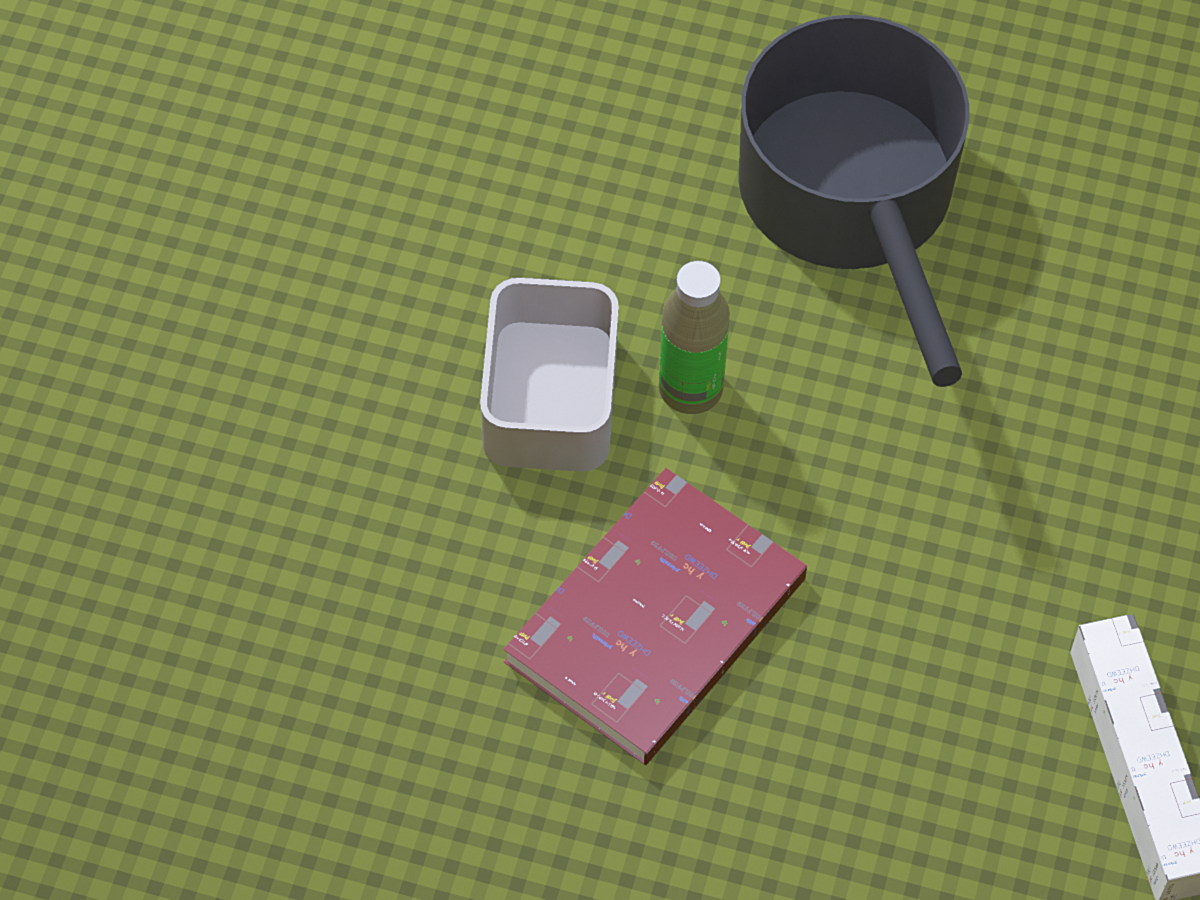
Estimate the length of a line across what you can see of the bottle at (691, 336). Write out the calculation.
True size: about 4.7 cm
Endpoints: (661, 335), (727, 339)
Apparent size = sqrt((727 - 661)^2 + (339 - 335)^2) = 66 px
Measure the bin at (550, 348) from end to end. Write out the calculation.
True size: about 14.0 cm
Endpoints: (542, 468), (555, 280)
Apparent size = sqrt((555 - 542)^2 + (468 - 280)^2) = 188 px
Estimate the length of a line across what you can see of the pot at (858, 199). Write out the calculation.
True size: about 15.7 cm
Endpoints: (741, 196), (949, 202)
Apparent size = sqrt((949 - 741)^2 + (202 - 196)^2) = 208 px
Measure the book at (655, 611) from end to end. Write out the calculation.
True size: about 18.8 cm
Endpoints: (571, 711), (736, 517)
Apparent size = sqrt((736 - 571)^2 + (711 - 517)^2) = 255 px
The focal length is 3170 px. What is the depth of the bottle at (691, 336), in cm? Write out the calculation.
Distance from the camera = focal length * true size / apparent size = 3170 * 4.7 / 66 = 225.7 cm
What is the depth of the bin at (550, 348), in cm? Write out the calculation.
Distance from the camera = focal length * true size / apparent size = 3170 * 14.0 / 188 = 236.1 cm
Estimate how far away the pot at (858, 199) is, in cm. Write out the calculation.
Distance from the camera = focal length * true size / apparent size = 3170 * 15.7 / 208 = 239.3 cm
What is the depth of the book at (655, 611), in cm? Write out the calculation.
Distance from the camera = focal length * true size / apparent size = 3170 * 18.8 / 255 = 233.7 cm
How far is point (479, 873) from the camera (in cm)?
215.9
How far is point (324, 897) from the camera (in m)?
2.149
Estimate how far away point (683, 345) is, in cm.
225.5
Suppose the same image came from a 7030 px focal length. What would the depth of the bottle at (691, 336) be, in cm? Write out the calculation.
Distance from the camera = focal length * true size / apparent size = 7030 * 4.7 / 66 = 500.6 cm
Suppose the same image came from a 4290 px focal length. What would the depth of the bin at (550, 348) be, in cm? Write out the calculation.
Distance from the camera = focal length * true size / apparent size = 4290 * 14.0 / 188 = 319.5 cm
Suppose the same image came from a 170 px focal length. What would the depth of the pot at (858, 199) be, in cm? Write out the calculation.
Distance from the camera = focal length * true size / apparent size = 170 * 15.7 / 208 = 12.8 cm
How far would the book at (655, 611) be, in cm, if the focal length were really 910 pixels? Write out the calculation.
Distance from the camera = focal length * true size / apparent size = 910 * 18.8 / 255 = 67.1 cm
